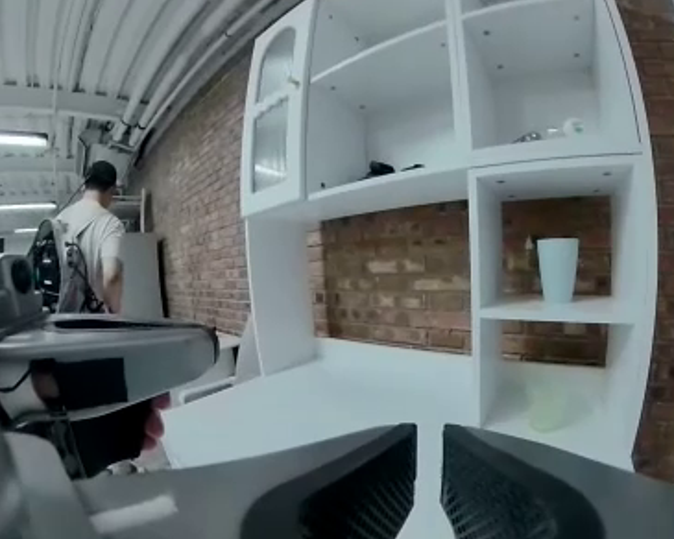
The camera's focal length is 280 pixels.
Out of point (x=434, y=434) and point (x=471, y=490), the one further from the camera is point (x=434, y=434).
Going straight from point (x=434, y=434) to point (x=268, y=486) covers 22.0 inches.
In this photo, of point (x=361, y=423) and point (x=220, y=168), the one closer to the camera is point (x=361, y=423).
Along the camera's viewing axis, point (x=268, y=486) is 2.4 inches out.
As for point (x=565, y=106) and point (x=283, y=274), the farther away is point (x=283, y=274).
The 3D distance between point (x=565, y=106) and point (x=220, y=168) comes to 73.3 inches.
